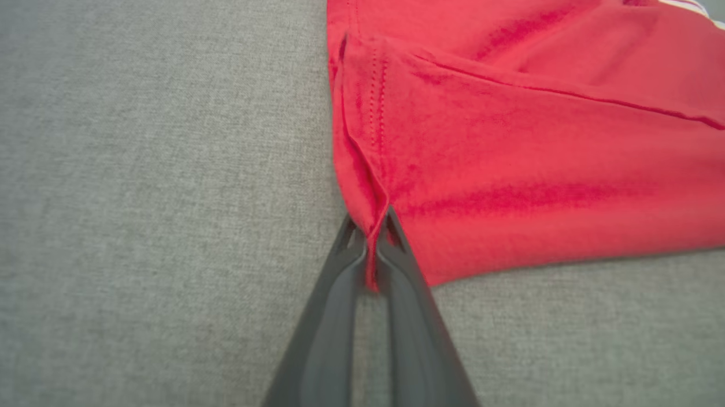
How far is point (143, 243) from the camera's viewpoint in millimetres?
97

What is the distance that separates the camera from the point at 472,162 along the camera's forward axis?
0.402ft

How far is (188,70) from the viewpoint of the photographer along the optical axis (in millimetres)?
134

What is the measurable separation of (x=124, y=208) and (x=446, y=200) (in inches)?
4.83

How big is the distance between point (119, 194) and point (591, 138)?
0.207m

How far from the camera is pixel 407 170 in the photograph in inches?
4.62

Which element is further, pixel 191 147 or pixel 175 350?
pixel 191 147

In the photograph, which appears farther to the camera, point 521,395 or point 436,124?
point 436,124

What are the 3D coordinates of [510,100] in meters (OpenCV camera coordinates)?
(0.076, -0.053, 0.140)

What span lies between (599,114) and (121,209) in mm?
220

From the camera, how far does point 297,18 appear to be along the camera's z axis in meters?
0.163

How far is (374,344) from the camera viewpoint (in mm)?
92

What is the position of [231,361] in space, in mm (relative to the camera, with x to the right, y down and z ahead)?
(-40, 49, 87)

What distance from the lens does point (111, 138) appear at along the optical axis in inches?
4.44

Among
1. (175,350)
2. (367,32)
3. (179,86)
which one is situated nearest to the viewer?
(175,350)

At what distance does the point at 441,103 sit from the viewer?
0.134 m

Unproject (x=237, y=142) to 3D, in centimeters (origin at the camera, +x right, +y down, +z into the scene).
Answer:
(-5.2, -2.6, 11.7)

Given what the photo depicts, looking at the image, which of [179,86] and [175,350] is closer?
[175,350]

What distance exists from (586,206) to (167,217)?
0.168m

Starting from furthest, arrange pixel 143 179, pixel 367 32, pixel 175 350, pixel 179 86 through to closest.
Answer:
pixel 367 32, pixel 179 86, pixel 143 179, pixel 175 350

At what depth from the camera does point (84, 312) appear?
0.087 metres

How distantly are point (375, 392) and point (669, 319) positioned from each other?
0.116 meters

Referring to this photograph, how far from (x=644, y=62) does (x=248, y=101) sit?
0.235 meters
